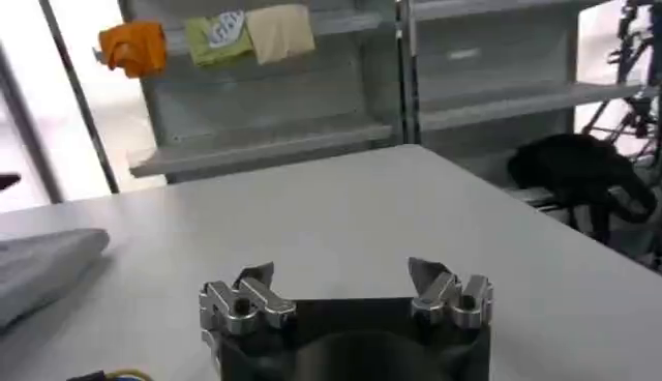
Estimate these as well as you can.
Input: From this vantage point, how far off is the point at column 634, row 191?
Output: 116.2 cm
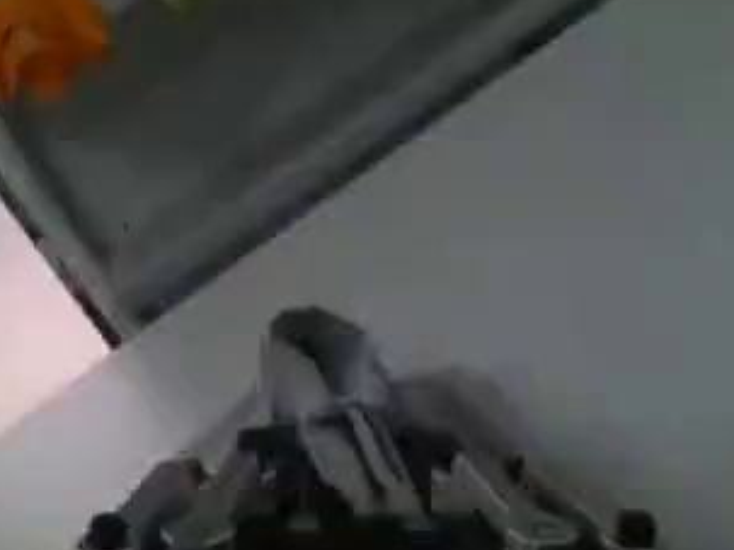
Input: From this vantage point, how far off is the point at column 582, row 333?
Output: 31.5 cm
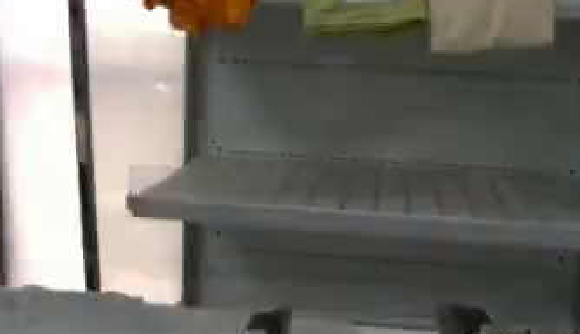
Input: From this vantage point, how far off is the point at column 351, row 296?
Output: 133.0 cm
